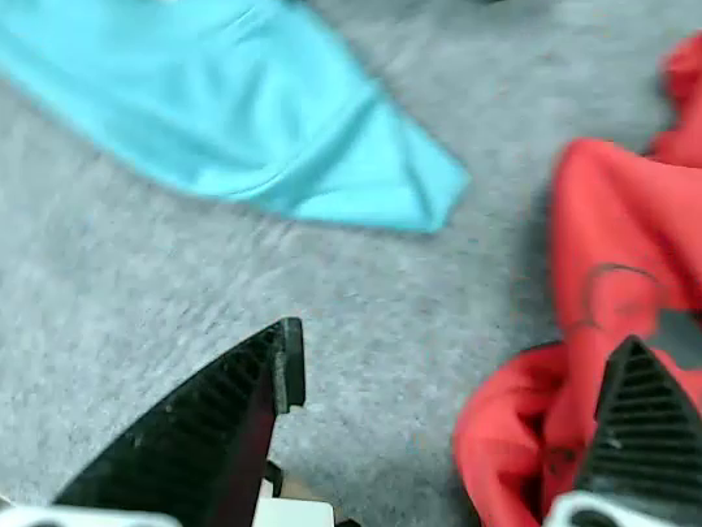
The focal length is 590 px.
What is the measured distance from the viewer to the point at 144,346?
0.259m

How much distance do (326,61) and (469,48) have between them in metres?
0.060

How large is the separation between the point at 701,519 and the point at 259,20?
0.196 metres

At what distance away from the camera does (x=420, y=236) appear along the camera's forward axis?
25.3 cm

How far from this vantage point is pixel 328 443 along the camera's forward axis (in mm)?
275

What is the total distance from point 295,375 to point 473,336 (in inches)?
6.17

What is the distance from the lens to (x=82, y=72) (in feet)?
0.657

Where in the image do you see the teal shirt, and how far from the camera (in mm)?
(226, 102), 214 mm

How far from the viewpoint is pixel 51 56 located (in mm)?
198

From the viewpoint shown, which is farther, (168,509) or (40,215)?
(40,215)

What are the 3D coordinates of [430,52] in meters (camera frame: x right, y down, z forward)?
(0.032, -0.084, 0.235)

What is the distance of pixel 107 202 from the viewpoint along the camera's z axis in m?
0.243

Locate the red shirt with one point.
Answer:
(667,220)

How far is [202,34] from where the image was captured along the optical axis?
0.210m

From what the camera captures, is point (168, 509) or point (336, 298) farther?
point (336, 298)

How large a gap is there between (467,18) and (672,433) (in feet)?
0.610

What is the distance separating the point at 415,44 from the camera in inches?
9.21

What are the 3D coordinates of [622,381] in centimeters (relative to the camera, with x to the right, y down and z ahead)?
(4.7, 2.0, 10.6)
